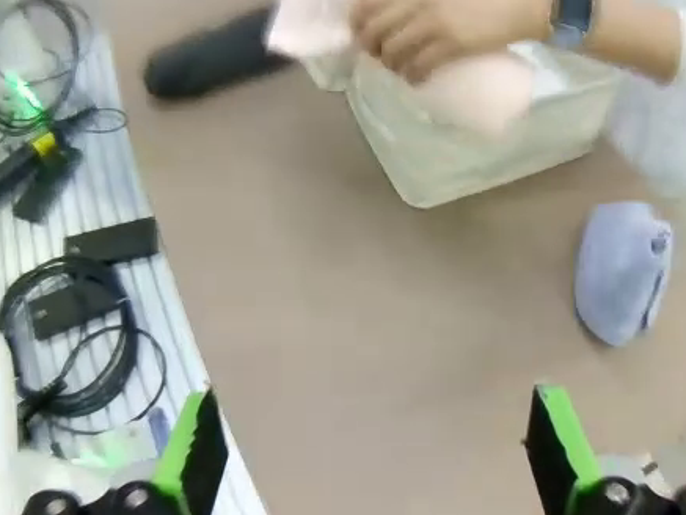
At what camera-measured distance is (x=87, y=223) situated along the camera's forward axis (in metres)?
0.829

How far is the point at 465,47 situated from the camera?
0.390m

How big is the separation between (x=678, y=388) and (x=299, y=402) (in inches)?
16.25

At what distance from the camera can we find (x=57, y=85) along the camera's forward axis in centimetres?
94.4

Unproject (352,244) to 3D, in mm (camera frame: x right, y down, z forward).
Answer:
(10, -15, 638)

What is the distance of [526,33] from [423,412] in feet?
1.182

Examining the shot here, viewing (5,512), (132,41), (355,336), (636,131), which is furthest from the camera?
(132,41)

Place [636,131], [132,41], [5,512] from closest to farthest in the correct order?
[5,512] → [636,131] → [132,41]

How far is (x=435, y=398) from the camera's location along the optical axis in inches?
21.69

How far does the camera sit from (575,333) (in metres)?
0.581

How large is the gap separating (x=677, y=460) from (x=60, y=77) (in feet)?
5.765

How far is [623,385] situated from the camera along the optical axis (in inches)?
21.62

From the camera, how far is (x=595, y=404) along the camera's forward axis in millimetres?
540

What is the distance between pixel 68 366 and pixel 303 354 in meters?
0.362

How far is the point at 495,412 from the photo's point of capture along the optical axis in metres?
0.542

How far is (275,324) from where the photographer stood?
592 mm

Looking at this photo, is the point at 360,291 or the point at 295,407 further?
the point at 360,291

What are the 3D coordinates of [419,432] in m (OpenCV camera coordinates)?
(0.073, 0.171, 0.534)

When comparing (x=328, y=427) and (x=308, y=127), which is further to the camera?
(x=308, y=127)

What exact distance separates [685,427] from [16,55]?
1.133m

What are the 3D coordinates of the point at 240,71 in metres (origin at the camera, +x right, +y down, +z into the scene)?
(-0.142, -0.252, 0.743)

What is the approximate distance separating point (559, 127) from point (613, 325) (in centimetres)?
23.8

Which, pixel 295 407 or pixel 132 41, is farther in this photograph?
pixel 132 41
